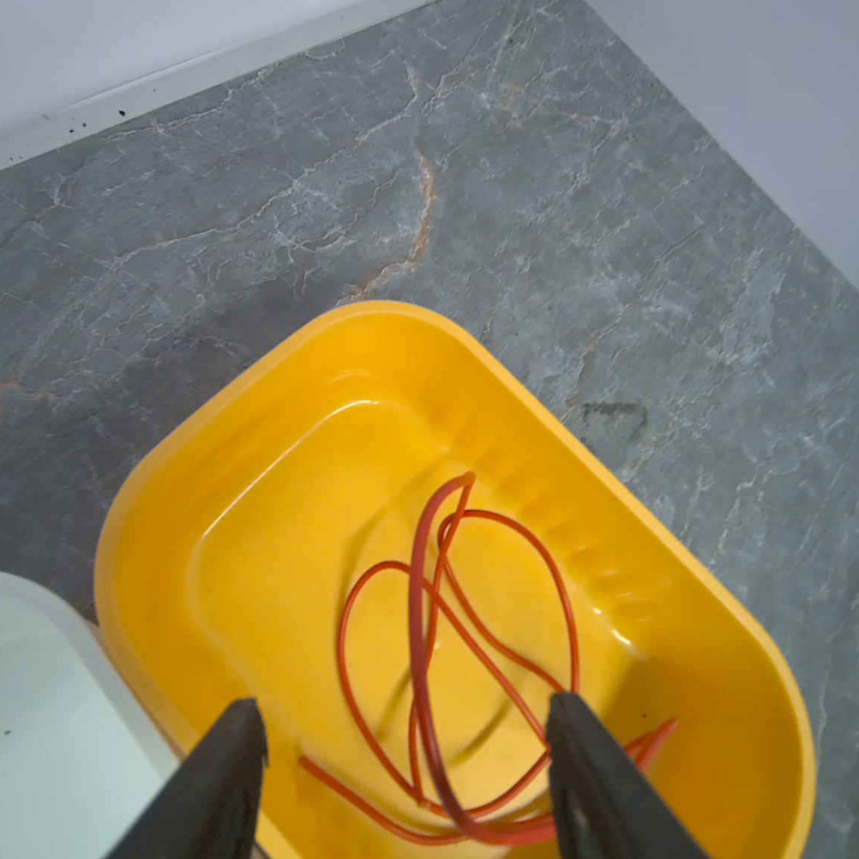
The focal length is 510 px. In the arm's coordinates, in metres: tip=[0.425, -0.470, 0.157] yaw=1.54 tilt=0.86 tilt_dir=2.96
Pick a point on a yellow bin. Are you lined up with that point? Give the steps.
Yellow bin: at (284, 490)
Spot straight below the gripper: (339, 691)
Offset right in the picture: about -0.027 m
Offset up in the picture: about 0.079 m
Picture right, in the arm's axes = (cos(yaw), sin(yaw)) = (cos(1.54), sin(1.54)) = (0.031, 1.000)
Picture up, in the arm's axes = (-sin(yaw), cos(yaw)) = (-1.000, 0.031)
Move = offset right * picture right + offset up * picture up = -0.027 * (0.031, 1.000) + 0.079 * (-1.000, 0.031) = (-0.080, -0.025) m
Goal = tip + move = (0.425, -0.470) + (-0.080, -0.025) = (0.345, -0.495) m
Distance to move = sqrt((-0.080)^2 + (-0.025)^2) = 0.084 m
Lined up (within 0.02 m)? 0.084 >= 0.02, so no
